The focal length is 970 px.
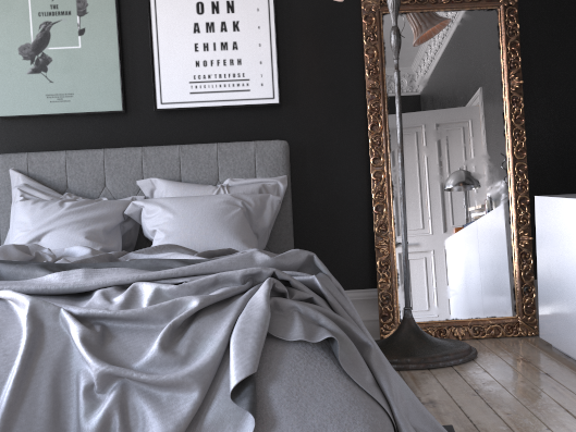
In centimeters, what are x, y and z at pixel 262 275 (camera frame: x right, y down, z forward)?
(-9, 23, 362)

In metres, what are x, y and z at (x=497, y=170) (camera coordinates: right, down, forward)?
(1.31, -0.29, 6.01)

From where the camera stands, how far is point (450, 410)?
4233 mm

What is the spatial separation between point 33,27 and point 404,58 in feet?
7.53

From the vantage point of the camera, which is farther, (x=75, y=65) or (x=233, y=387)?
(x=75, y=65)

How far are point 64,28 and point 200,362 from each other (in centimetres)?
336

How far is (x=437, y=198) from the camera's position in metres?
6.00

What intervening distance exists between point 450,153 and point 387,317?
3.59ft

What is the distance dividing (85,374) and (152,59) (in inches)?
121

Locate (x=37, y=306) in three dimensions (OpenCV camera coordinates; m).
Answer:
(-0.89, 0.32, 3.45)

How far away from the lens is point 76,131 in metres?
6.08

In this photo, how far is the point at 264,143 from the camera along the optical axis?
5961 millimetres

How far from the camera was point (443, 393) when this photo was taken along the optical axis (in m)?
4.57

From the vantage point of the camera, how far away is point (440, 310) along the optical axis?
5.97 metres

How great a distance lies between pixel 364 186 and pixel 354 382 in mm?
2880

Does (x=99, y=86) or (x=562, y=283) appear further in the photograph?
(x=99, y=86)

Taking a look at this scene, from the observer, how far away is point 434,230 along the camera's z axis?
599cm

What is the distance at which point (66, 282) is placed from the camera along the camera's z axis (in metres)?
3.84

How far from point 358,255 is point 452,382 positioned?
1.52m

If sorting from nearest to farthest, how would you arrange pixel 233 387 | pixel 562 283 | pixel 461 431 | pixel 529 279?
pixel 233 387, pixel 461 431, pixel 562 283, pixel 529 279

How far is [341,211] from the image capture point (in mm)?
6132

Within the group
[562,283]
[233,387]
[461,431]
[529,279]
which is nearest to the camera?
[233,387]

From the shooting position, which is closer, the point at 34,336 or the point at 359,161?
the point at 34,336
